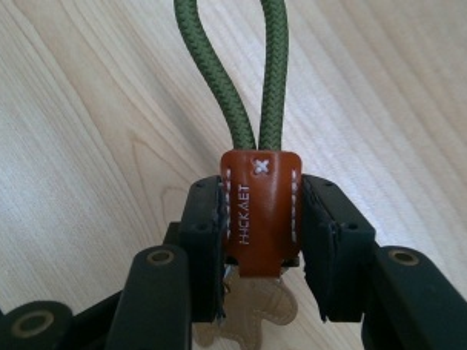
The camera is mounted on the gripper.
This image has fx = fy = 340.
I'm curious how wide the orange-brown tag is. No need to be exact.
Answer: 2 cm, roughly.
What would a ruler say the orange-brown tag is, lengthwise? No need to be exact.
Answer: Somewhere around 4 cm.
